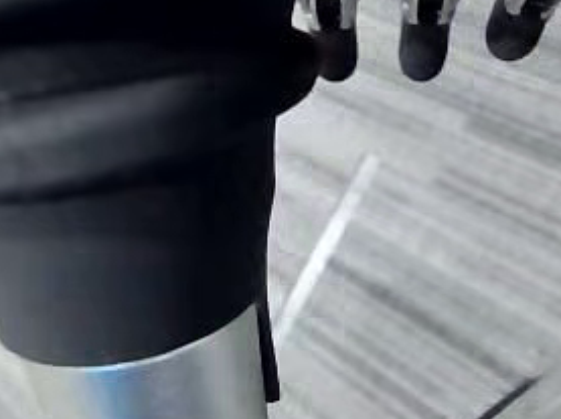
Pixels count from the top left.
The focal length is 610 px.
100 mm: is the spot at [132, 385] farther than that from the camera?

No

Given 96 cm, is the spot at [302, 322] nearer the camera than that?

Yes

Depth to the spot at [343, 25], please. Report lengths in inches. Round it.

6 in

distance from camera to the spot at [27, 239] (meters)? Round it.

0.06 m

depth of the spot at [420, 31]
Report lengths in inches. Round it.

7 in

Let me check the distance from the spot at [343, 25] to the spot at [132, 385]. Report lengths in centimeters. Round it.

12 cm

